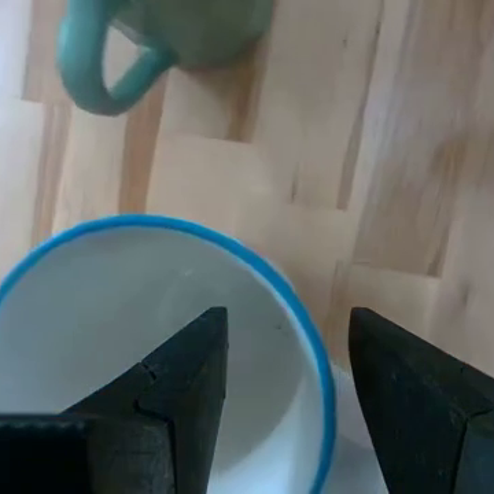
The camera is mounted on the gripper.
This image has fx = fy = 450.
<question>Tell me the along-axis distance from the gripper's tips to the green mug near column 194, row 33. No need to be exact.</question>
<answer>0.08 m</answer>
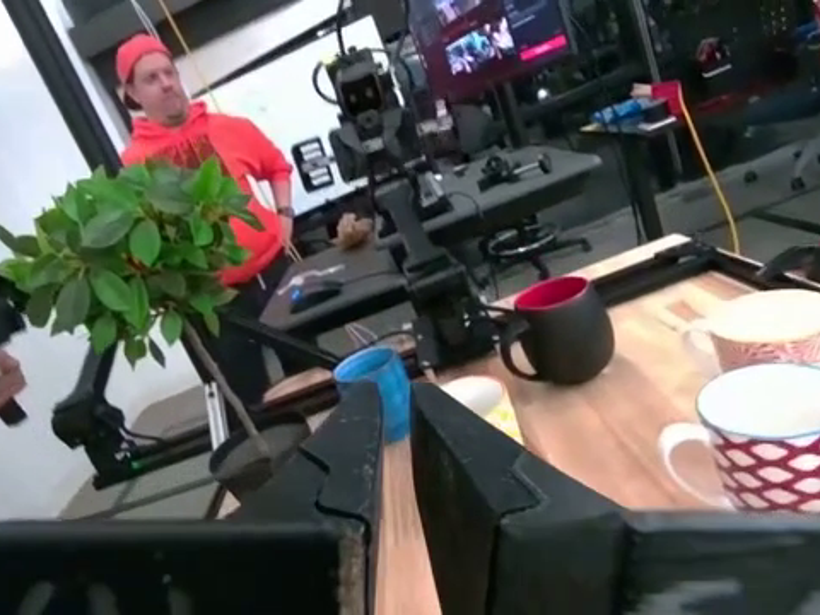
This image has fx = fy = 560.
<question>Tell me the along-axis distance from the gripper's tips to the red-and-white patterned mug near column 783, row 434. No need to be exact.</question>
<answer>0.18 m</answer>
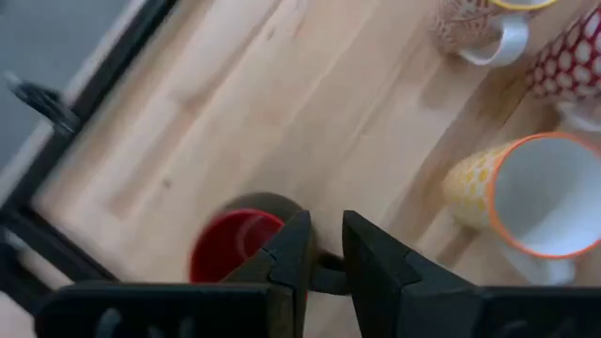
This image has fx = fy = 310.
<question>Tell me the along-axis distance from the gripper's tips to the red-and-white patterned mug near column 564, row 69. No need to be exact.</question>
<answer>0.17 m</answer>
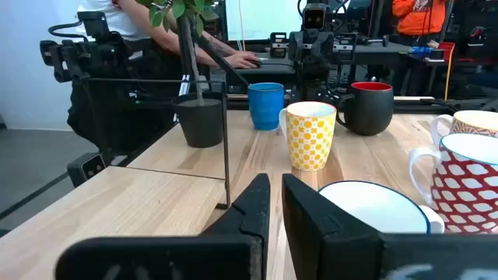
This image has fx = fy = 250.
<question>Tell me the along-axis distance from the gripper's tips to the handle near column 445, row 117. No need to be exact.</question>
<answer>0.30 m</answer>
